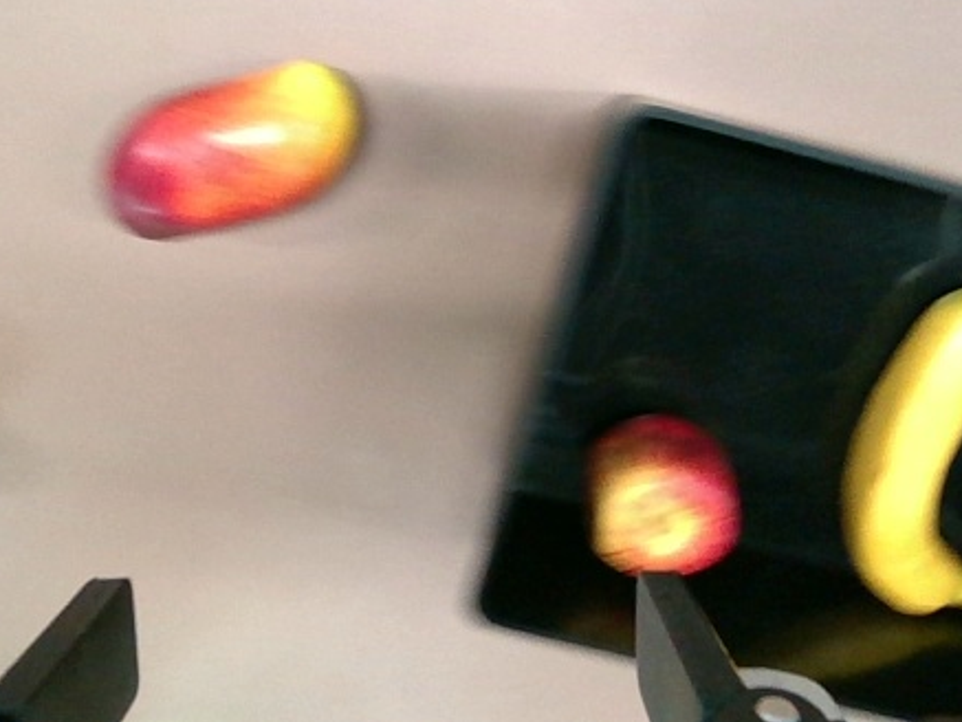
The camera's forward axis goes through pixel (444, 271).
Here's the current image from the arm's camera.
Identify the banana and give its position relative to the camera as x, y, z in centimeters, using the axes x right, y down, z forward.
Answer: (23.8, 5.1, 40.8)
